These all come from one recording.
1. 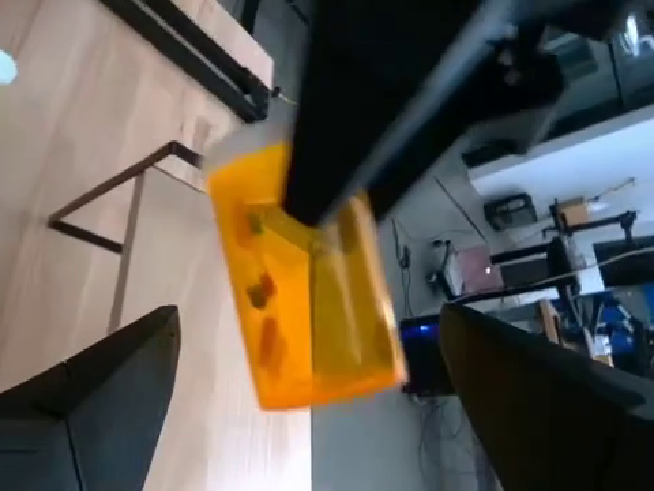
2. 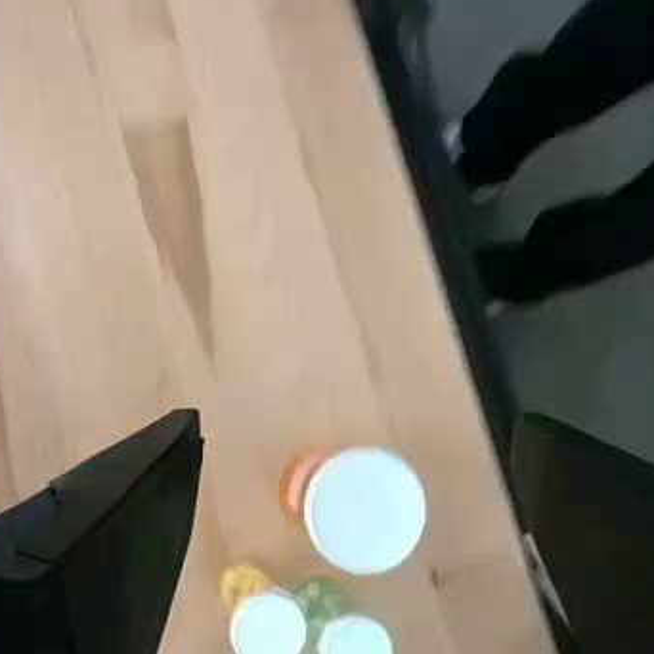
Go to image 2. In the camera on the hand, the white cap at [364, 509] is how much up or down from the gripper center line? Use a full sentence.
On the wrist cam picture, the white cap at [364, 509] is away from where the fingers aim, vertically, by 3.4 inches down.
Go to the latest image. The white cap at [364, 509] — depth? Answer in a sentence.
The distance from the camera to the white cap at [364, 509] comes out to 9.2 inches.
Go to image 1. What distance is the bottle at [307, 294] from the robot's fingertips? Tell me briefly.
Distance from the fingertips to the bottle at [307, 294]: 0.4 inches.
